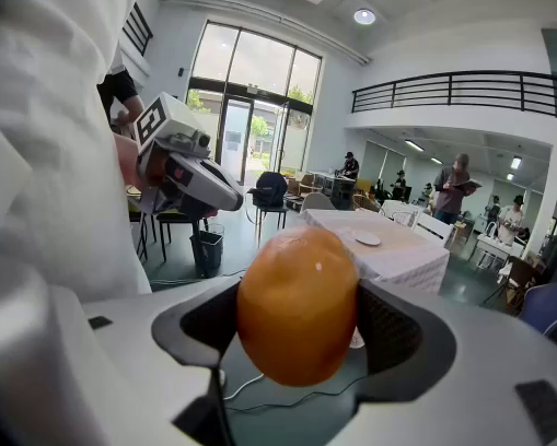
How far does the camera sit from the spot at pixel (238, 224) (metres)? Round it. 2.5 meters
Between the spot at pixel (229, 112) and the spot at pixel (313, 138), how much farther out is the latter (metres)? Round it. 0.6 meters
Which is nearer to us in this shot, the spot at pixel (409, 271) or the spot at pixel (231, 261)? the spot at pixel (409, 271)
